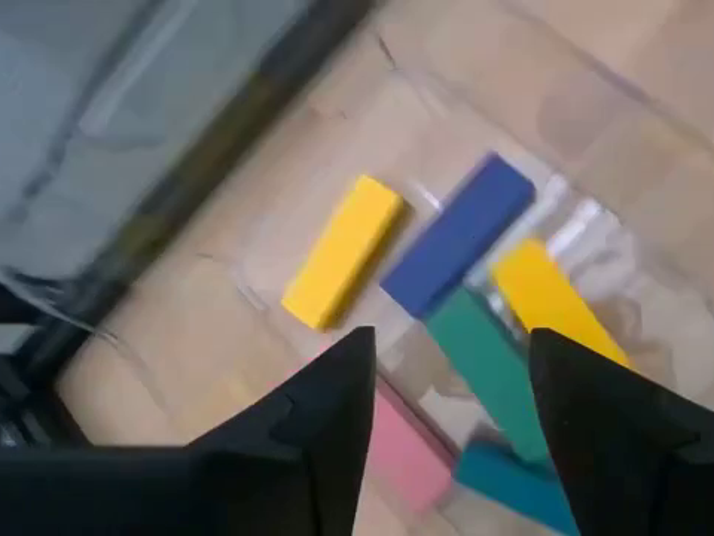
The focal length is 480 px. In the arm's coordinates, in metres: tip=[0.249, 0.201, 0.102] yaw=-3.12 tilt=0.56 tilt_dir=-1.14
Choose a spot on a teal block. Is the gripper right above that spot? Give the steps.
Teal block: at (467, 329)
Spot straight below the gripper: (485, 353)
Gap right in the image ≈ -0.008 m
Gap up in the image ≈ 0.009 m
Image right, in the arm's axes = (cos(yaw), sin(yaw)) = (cos(-3.12), sin(-3.12)) = (-1.000, -0.022)
Image up, in the arm's axes = (-sin(yaw), cos(yaw)) = (0.022, -1.000)
Move = gap right × image right + gap up × image up = -0.008 × (-1.000, -0.022) + 0.009 × (0.022, -1.000) = (0.008, -0.009) m
Target = tip + move = (0.249, 0.201) + (0.008, -0.009) = (0.257, 0.192) m
Distance to move = √(0.008² + (-0.009)²) = 0.012 m
Lined up (within 0.02 m)? 0.012 < 0.02, so yes
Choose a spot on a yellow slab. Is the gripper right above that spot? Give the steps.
Yellow slab: at (368, 210)
Spot straight below the gripper: (485, 353)
Gap right in the image ≈ -0.051 m
Gap up in the image ≈ 0.063 m
Image right, in the arm's axes = (cos(yaw), sin(yaw)) = (cos(-3.12), sin(-3.12)) = (-1.000, -0.022)
Image up, in the arm's axes = (-sin(yaw), cos(yaw)) = (0.022, -1.000)
Move = gap right × image right + gap up × image up = -0.051 × (-1.000, -0.022) + 0.063 × (0.022, -1.000) = (0.052, -0.062) m
Target = tip + move = (0.249, 0.201) + (0.052, -0.062) = (0.301, 0.139) m
Distance to move = √(0.052² + (-0.062)²) = 0.081 m
Lined up (within 0.02 m)? 0.081 ≥ 0.02, so no
